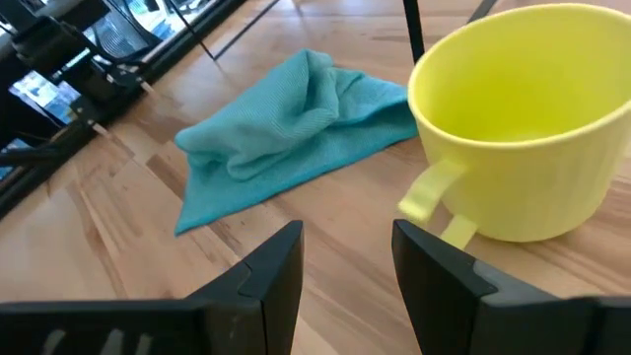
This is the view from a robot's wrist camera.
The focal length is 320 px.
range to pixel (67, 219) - 41.8 cm
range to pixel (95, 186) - 44.1 cm
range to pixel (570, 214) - 14.2 cm
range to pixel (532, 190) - 12.5 cm
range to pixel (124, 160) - 45.2 cm
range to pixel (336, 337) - 18.7 cm
